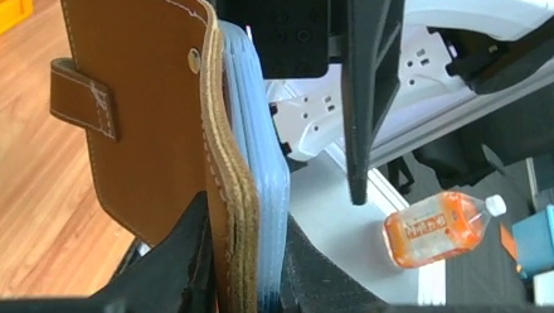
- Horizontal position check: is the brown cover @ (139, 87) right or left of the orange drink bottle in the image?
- Left
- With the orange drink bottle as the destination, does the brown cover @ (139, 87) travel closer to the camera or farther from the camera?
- Farther
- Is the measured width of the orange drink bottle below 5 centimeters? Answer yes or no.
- No
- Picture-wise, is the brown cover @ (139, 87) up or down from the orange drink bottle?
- Up
